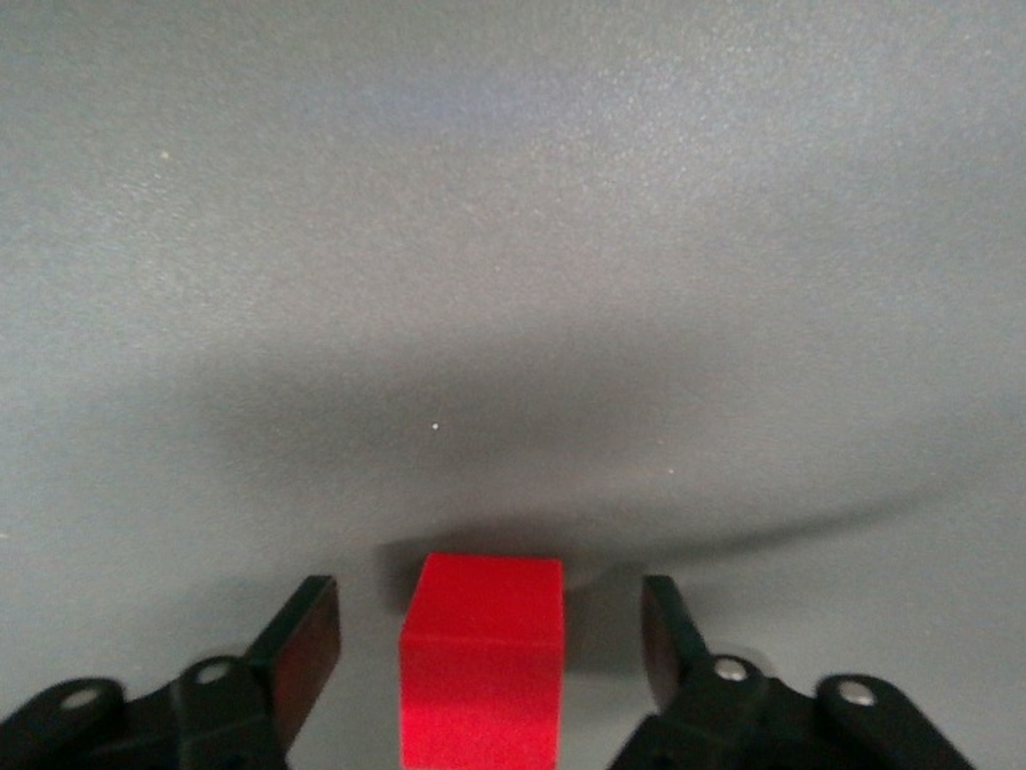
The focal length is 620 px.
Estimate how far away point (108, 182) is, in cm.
13.9
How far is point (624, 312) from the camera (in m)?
0.14
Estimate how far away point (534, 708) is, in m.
0.13
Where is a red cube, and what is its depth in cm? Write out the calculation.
Pixel: (483, 632)
Edges: (401, 661), (561, 661)
Apparent span = 561 - 401 = 160 px
Physical span ≈ 3.2 cm
Depth = focal length * physical span / apparent span = 620 * 3.2 / 160 = 12.4 cm
